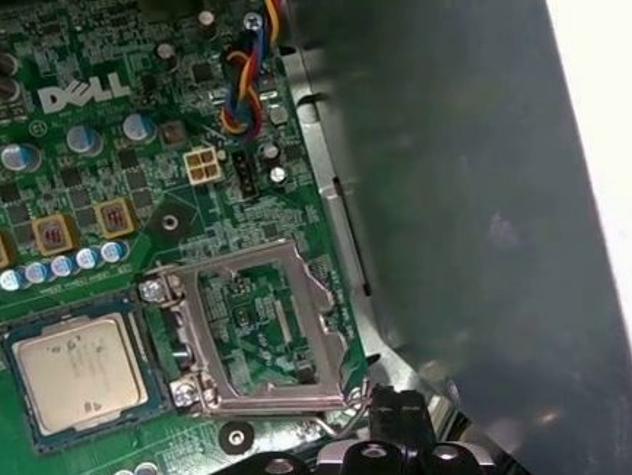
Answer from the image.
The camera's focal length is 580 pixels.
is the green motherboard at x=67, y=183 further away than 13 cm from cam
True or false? true
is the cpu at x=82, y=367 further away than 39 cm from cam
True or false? false
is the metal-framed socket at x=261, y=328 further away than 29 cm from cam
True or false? false
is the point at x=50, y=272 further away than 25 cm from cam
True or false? false
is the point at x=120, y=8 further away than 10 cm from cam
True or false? true
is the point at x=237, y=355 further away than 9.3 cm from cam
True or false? true
